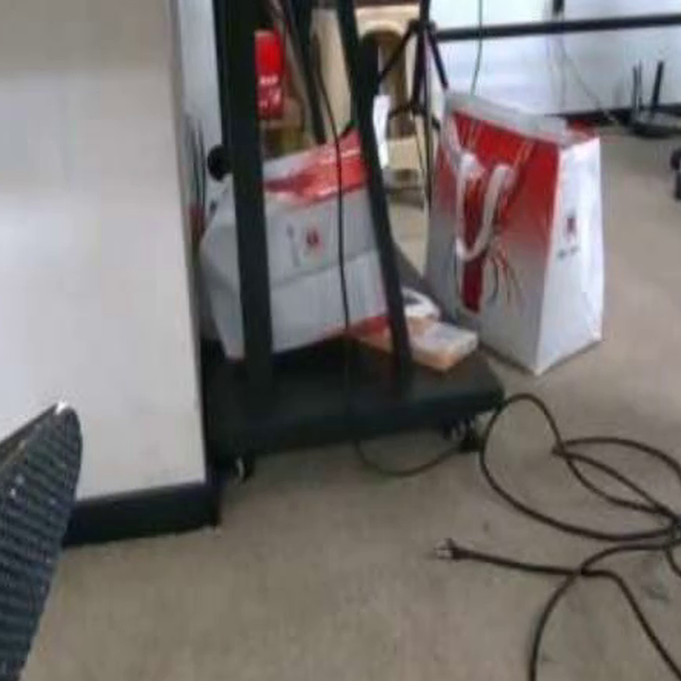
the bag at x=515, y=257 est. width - 30 centimeters.
